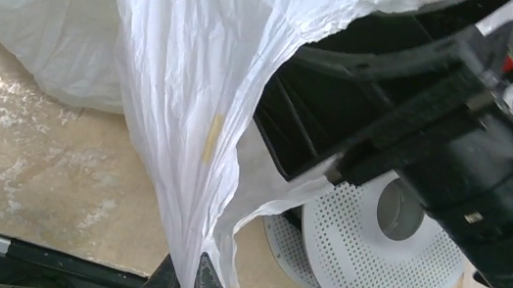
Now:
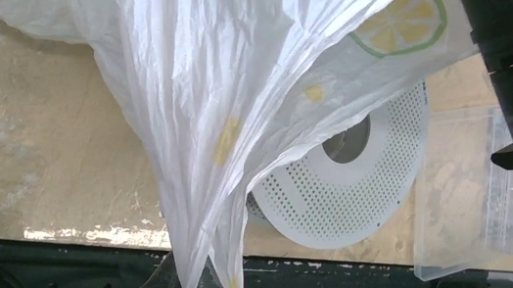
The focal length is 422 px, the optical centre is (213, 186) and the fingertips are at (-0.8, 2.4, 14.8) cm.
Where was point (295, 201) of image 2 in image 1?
[345, 267]
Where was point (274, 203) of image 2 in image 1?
[325, 265]
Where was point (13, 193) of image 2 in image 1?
[91, 215]
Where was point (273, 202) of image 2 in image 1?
[325, 264]
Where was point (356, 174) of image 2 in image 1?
[407, 254]
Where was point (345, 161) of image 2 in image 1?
[396, 238]
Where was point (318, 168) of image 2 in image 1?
[370, 237]
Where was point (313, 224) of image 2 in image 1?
out of view
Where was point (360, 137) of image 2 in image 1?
[413, 222]
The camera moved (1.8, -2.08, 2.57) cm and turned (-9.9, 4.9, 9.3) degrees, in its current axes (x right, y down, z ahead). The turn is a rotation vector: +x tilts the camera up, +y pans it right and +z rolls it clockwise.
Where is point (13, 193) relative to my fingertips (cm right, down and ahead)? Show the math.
In image 1: (91, 215)
Lens distortion: small
Without the rotation = (91, 215) rotated by (9.9, -4.9, -9.3) degrees = (52, 165)
Parallax in x = 52 - 13 = 39 px
Pixels from centre = 52 - 213 = -161 px
Depth = (focal length · move right - pixels from centre · move ahead) / parallax = (422 · 1.8 - (-161) · 2.57) / 39 = (759.6 - (-413.77)) / 39 = 1173.37 / 39 = 30.1 cm
Right of the camera = (x - centre x) · depth / focal length = (13 - 213) · 30.1 / 422 = -14.3 cm
Down from the camera = (y - centre y) · depth / focal length = (193 - 186) · 30.1 / 422 = 0.5 cm
From the fingertips = (right, down, depth) - fingertips = (-14.3, 0.5, 30.1) - (-0.8, 2.4, 14.8) = (-13.5, -1.9, 15.3) cm
Between the fingers? no
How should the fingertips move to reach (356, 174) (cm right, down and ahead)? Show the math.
In image 1: (407, 254)
Lens distortion: small
Without the rotation = (407, 254) rotated by (9.9, -4.9, -9.3) degrees = (366, 152)
Parallax in y = 152 - 174 = -22 px
Pixels from centre = 152 - 186 = -34 px
Depth = (focal length · move down - pixels from centre · move ahead) / parallax = (422 · (-2.08) - (-34) · 2.57) / (-22) = (-877.76 - (-87.38)) / (-22) = -790.38 / (-22) = 35.9 cm
Right of the camera = (x - centre x) · depth / focal length = (356 - 213) · 35.9 / 422 = 12.2 cm
Down from the camera = (y - centre y) · depth / focal length = (174 - 186) · 35.9 / 422 = -1.0 cm
From the fingertips = (right, down, depth) - fingertips = (12.2, -1.0, 35.9) - (-0.8, 2.4, 14.8) = (13.0, -3.4, 21.1) cm
Between the fingers? no
